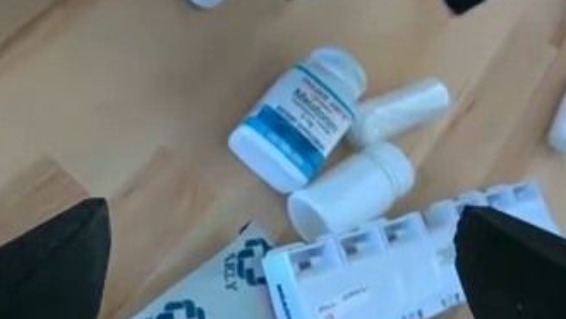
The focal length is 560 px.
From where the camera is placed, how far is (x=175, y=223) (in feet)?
1.039

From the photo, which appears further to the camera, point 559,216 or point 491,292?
point 559,216

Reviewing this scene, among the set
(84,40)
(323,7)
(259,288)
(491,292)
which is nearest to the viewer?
(491,292)

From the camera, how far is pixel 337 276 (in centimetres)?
27.9

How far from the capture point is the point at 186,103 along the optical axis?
1.098ft

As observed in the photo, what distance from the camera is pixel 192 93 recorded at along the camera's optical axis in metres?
0.338

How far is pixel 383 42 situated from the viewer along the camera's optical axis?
16.19 inches

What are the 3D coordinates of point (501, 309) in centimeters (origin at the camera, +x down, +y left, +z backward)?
(2.4, -3.5, -9.5)

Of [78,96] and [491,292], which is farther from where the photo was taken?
[78,96]

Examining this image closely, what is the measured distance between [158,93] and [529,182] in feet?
0.860

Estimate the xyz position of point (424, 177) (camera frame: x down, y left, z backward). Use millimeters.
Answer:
(12, -97, -399)

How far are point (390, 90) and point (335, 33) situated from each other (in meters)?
0.057

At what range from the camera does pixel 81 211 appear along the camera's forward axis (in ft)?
0.319

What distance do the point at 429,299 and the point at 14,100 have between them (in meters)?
0.249

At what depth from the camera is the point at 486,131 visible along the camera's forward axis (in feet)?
1.426

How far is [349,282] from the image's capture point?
281 mm

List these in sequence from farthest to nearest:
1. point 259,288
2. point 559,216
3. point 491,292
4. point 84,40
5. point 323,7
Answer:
point 559,216
point 323,7
point 84,40
point 259,288
point 491,292

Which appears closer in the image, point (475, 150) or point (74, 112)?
point (74, 112)

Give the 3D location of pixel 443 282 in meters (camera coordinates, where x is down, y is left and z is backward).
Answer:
(0.067, -0.087, -0.317)

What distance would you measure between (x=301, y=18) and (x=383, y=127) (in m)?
0.095

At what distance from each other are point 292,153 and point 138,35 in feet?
0.394

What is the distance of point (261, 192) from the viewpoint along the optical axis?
0.344 m

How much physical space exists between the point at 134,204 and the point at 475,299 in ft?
0.781
